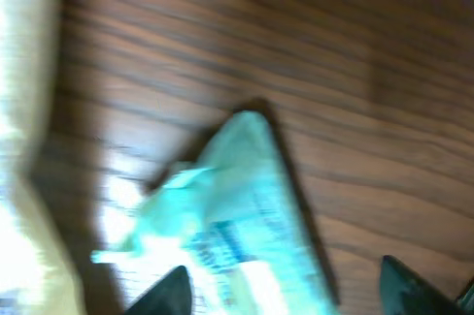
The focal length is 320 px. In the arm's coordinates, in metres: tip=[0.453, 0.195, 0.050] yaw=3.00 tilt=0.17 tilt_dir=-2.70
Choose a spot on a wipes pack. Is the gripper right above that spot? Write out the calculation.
Wipes pack: pixel (220, 214)
Where the gripper would land: (264, 229)
Gap right in the picture ≈ -0.017 m
Gap up in the picture ≈ 0.009 m
Picture right, in the arm's axes = (cos(yaw), sin(yaw)) = (cos(3.00), sin(3.00)) = (-0.990, 0.141)
Picture up, in the arm's axes = (-sin(yaw), cos(yaw)) = (-0.141, -0.990)
Move = gap right * picture right + gap up * picture up = -0.017 * (-0.990, 0.141) + 0.009 * (-0.141, -0.990) = (0.016, -0.011) m
New position = tip + move = (0.453, 0.195) + (0.016, -0.011) = (0.469, 0.184) m
Distance to move = sqrt(0.016^2 + (-0.011)^2) = 0.019 m
Lined up (within 0.02 m)? 0.019 < 0.02, so yes
